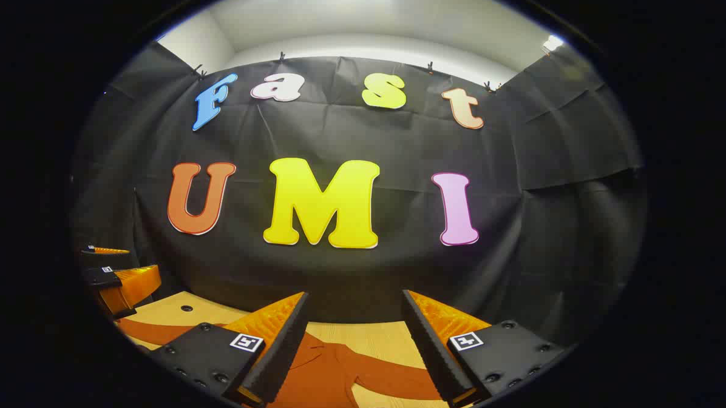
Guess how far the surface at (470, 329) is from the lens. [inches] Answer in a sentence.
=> In camera coordinates, the surface at (470, 329) has a depth of 2.8 inches.
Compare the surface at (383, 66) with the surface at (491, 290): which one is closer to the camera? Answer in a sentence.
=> Of the surface at (383, 66) and the surface at (491, 290), the one in front from the camera's view is the surface at (491, 290).
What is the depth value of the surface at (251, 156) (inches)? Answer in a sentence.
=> The surface at (251, 156) is at a depth of 23.1 inches.
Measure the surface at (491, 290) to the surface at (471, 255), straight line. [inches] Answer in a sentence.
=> From the surface at (491, 290) to the surface at (471, 255) it is 10.1 inches.
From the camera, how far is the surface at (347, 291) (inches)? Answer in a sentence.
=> In this image, the depth of the surface at (347, 291) is roughly 22.5 inches.
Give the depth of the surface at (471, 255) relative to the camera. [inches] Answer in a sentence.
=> From where the picture was taken, the surface at (471, 255) is about 25.5 inches away.
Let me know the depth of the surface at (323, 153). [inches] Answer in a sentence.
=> Looking through the camera, the surface at (323, 153) is about 24.7 inches away.
